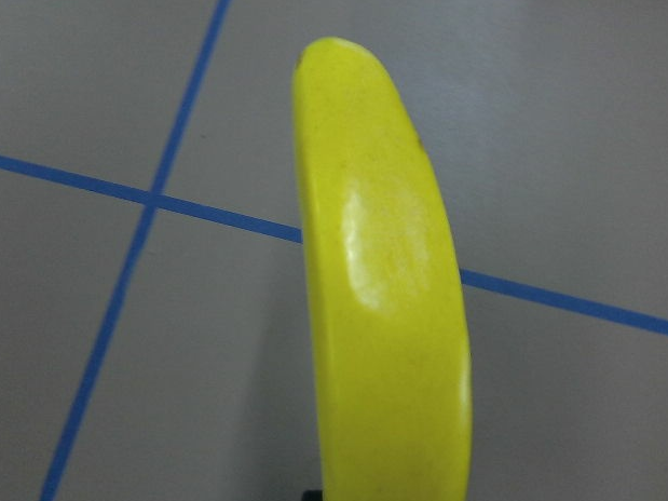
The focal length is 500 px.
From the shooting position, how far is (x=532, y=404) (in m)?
0.322

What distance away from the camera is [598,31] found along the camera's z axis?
37.9cm

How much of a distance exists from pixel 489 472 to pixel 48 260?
0.377 m

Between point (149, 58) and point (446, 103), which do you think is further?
point (149, 58)

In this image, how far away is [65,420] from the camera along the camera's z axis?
379mm

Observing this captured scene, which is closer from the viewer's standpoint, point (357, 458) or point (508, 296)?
point (357, 458)

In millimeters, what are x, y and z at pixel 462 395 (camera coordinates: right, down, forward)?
(31, 35, 121)

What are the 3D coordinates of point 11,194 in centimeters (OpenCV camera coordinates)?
(-28.6, -4.9, 44.2)

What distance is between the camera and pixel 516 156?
0.366 m

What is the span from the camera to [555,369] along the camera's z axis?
0.325 meters

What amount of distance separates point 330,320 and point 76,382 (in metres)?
0.342

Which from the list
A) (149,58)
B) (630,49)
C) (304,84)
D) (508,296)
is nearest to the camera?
(304,84)

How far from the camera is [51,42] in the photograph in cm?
48.0

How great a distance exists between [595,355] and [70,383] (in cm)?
38.0

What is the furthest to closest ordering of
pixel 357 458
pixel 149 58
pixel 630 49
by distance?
pixel 149 58, pixel 630 49, pixel 357 458

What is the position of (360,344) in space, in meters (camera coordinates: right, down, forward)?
(0.006, 0.022, 0.117)

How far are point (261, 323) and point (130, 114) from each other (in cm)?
22.6

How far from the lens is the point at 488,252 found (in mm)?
352

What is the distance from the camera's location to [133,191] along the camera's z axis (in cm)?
41.9

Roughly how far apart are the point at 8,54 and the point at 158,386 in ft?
1.204

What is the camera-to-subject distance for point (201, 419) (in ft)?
1.181

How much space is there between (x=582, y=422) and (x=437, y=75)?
10.70 inches
